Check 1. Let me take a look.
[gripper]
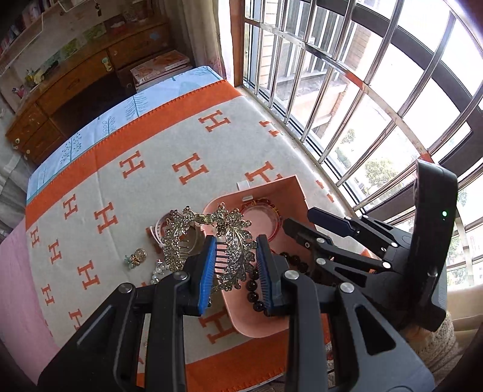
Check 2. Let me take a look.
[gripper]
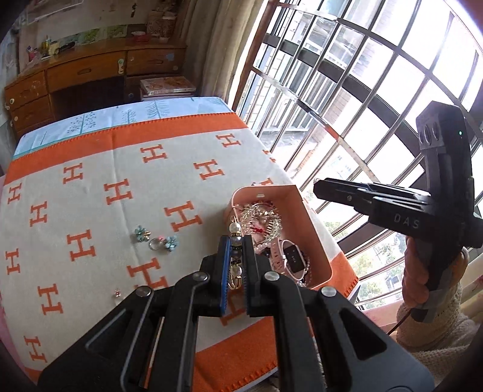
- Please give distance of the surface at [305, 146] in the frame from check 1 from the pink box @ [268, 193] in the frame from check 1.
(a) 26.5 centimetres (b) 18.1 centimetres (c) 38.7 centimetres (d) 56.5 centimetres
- d
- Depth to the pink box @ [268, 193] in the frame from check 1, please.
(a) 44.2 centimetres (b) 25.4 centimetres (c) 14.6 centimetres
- b
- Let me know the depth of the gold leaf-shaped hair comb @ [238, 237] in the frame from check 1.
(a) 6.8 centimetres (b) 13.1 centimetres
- b
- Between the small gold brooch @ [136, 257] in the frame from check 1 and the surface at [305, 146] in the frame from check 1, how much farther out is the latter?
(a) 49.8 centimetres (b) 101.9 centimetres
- a
